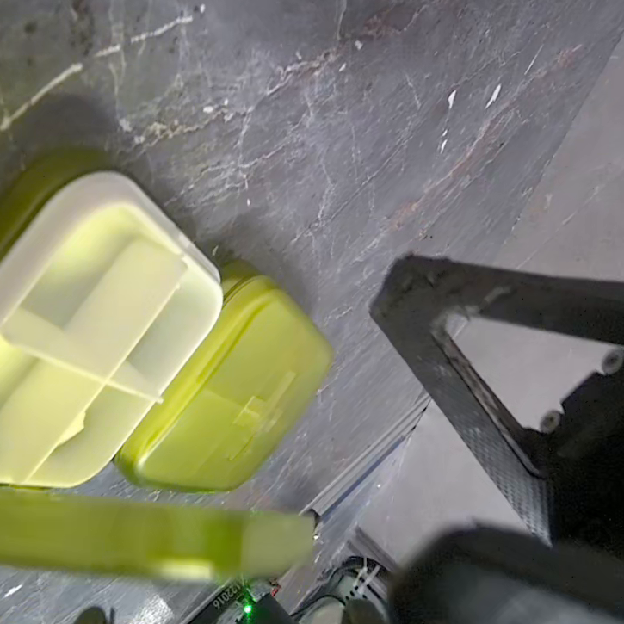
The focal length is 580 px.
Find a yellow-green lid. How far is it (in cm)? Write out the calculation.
Pixel: (249, 382)
Opposite edges: (179, 489), (290, 298)
Size in the image = sqrt((290 - 179)**2 + (489 - 298)**2) = 221 px
Actual size ~ 6.8 cm
Depth = focal length * actual size / size in the image = 580 * 6.8 / 221 = 17.8 cm
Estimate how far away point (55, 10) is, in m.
0.09
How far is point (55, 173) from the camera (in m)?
0.11
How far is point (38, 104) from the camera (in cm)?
10.1
